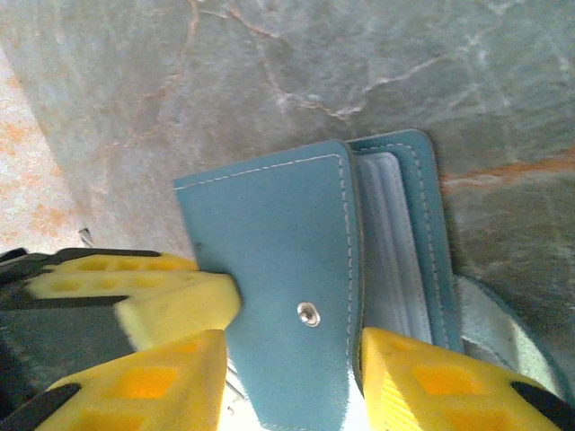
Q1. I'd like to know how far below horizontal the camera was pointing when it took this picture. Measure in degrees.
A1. 35°.

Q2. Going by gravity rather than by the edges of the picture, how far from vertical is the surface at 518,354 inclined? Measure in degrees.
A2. 69°.

